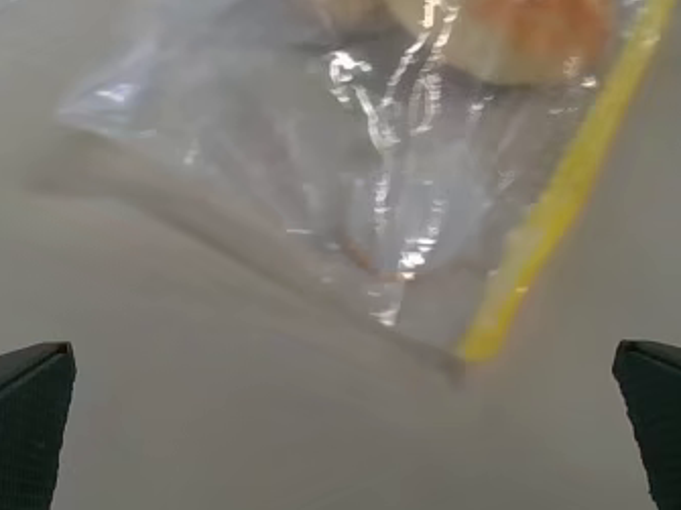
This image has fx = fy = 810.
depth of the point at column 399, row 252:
196 mm.
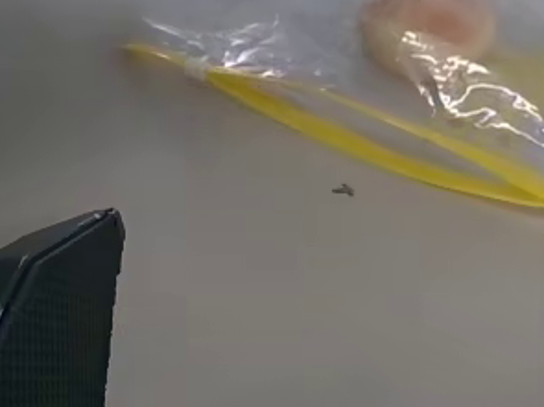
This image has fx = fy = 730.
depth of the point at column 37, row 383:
74 mm.
